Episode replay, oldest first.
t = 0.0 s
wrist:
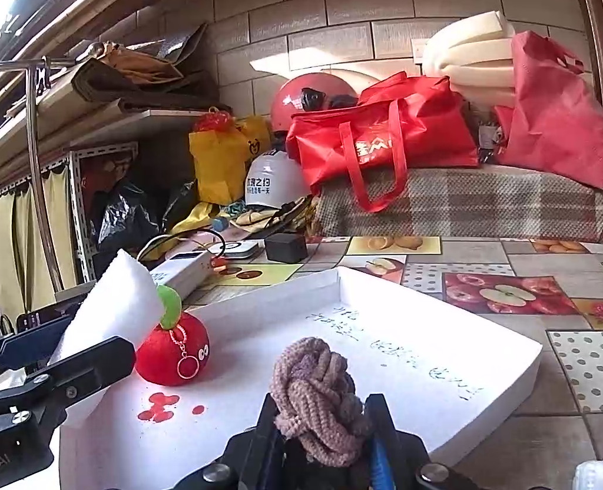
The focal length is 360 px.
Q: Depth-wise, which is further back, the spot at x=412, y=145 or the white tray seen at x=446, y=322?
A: The spot at x=412, y=145.
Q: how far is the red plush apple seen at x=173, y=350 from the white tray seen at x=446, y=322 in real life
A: Approx. 22.4 centimeters.
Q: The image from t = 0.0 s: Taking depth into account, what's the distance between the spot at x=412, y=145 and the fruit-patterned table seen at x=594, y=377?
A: Approx. 56.4 centimeters.
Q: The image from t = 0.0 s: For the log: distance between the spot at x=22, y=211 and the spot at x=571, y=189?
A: Approx. 172.1 centimeters.
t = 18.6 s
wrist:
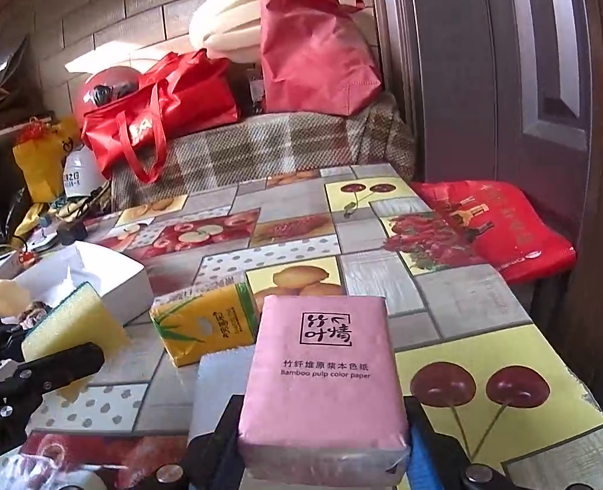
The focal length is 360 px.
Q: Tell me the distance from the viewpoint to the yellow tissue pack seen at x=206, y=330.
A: Approx. 24.7 centimeters.
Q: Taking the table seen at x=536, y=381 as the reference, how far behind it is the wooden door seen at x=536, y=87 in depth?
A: Approx. 35.7 centimeters.
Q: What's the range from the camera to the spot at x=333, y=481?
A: Approx. 9.1 centimeters.
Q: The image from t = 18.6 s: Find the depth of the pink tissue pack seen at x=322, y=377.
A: Approx. 10.6 centimeters.
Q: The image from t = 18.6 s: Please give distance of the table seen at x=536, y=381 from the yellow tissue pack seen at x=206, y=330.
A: Approx. 22.3 centimeters.
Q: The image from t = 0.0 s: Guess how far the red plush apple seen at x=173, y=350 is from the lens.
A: Approx. 26.4 centimeters.
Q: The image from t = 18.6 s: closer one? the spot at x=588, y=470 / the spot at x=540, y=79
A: The spot at x=588, y=470.
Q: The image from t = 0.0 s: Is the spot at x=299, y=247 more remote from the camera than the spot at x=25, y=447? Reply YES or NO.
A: YES.
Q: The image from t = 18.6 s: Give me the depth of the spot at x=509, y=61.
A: Approx. 59.7 centimeters.
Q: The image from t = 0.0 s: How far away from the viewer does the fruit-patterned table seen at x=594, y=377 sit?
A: Approx. 21.2 centimeters.
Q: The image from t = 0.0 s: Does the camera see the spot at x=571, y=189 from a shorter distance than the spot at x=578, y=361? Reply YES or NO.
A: NO.
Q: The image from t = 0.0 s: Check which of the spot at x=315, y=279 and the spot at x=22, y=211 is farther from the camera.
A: The spot at x=22, y=211.
